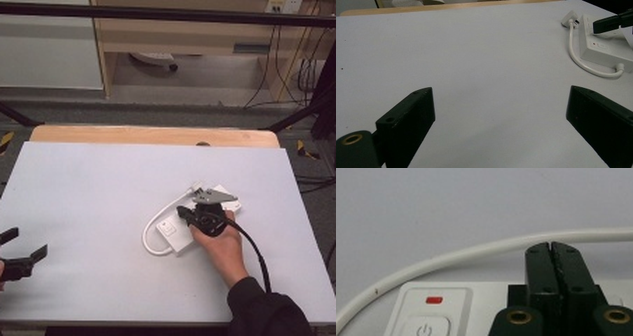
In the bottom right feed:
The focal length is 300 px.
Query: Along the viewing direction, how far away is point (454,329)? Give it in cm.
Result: 11.4
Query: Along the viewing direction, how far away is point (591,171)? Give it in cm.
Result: 19.3
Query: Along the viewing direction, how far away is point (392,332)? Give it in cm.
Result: 12.0
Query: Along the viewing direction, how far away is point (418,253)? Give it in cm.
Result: 17.8
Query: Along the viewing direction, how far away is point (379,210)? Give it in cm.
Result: 21.1
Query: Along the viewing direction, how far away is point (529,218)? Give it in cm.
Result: 17.7
